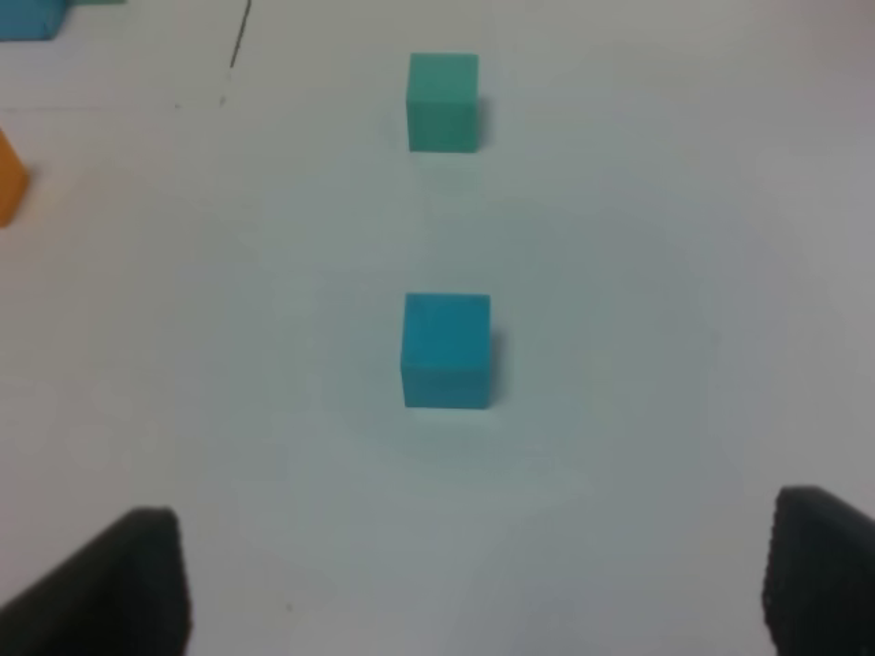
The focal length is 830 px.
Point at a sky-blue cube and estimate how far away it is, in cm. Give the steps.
Position in the image: (447, 350)
Endpoints: (446, 294), (446, 407)
Apparent size = 407 - 294 = 113 px
Real size ~ 5.5 cm
Distance = focal length * real size / apparent size = 830 * 5.5 / 113 = 40.4 cm
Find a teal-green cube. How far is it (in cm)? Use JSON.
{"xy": [445, 100], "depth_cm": 47.5}
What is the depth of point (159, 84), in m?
0.543
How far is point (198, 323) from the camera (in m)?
0.433
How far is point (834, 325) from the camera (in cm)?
43.2
